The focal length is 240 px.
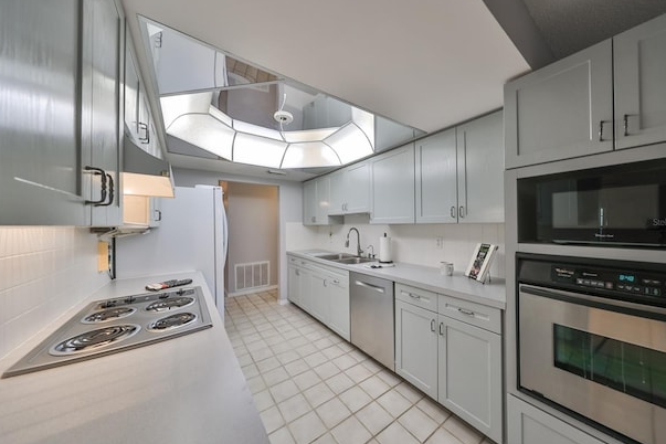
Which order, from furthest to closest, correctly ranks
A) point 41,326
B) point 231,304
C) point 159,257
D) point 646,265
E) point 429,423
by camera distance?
point 231,304, point 159,257, point 429,423, point 41,326, point 646,265

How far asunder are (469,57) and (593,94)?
566 millimetres

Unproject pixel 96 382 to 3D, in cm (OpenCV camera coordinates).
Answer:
(-75, 51, 77)

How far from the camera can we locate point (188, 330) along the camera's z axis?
43.5 inches

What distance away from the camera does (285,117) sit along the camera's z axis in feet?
9.32

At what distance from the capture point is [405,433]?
1.51m

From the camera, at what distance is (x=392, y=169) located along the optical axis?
248 cm

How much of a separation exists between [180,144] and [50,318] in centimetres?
197

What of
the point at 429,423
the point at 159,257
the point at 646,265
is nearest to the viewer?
the point at 646,265

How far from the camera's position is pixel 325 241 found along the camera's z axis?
4134 mm

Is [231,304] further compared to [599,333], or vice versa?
[231,304]

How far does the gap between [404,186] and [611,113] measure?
145 cm

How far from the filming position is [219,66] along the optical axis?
1.52 meters

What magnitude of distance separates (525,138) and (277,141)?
2783mm

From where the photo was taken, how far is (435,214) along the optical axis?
2.06 metres

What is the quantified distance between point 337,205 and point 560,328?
258cm

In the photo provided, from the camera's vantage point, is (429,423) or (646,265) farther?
(429,423)

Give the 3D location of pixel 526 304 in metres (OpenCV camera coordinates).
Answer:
(1.03, 0.44, 1.22)

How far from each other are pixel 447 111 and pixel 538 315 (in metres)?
1.40

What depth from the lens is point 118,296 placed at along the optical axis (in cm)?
165

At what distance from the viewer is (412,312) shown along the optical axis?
1.85 metres

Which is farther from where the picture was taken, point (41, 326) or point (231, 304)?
point (231, 304)

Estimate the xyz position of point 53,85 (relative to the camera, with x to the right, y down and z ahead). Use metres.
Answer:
(-0.58, -0.28, 0.51)
